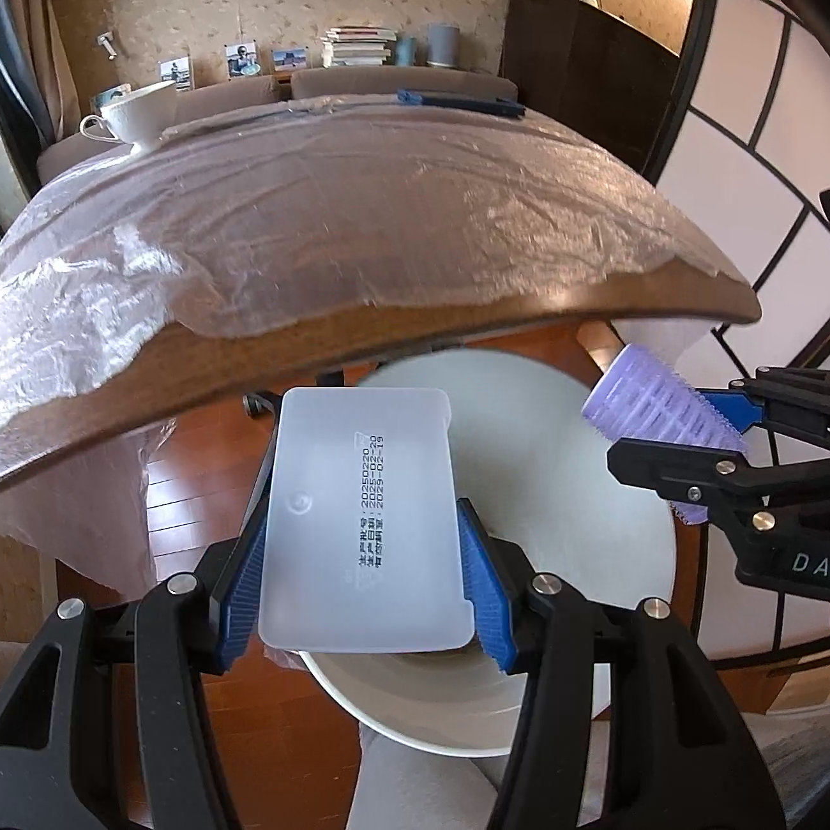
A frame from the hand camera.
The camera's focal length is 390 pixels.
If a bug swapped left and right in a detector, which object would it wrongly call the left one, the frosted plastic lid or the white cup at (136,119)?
the frosted plastic lid
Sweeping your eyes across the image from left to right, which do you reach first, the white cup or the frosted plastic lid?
the white cup
